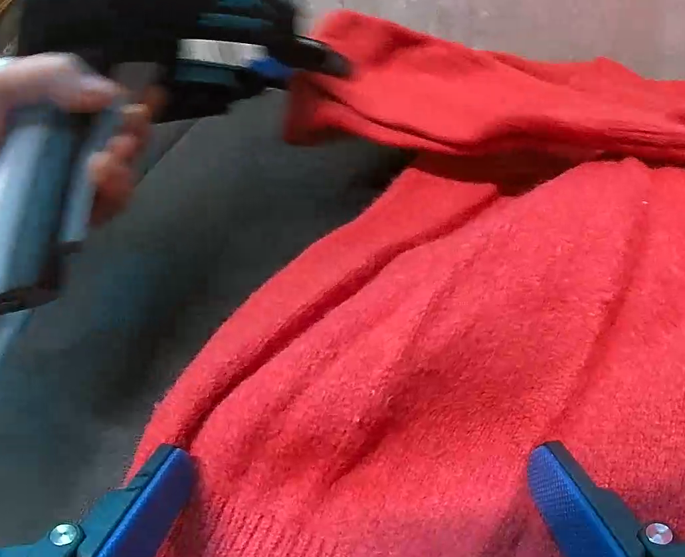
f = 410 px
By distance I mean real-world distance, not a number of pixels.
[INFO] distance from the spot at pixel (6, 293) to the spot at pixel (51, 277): 0.016 m.
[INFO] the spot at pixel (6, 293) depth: 0.085 m.
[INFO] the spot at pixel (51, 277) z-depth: 0.098 m.
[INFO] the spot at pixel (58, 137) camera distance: 0.103 m.
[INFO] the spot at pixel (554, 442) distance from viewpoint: 0.091 m.
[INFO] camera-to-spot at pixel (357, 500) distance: 0.096 m.
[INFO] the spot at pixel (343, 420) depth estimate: 0.104 m.
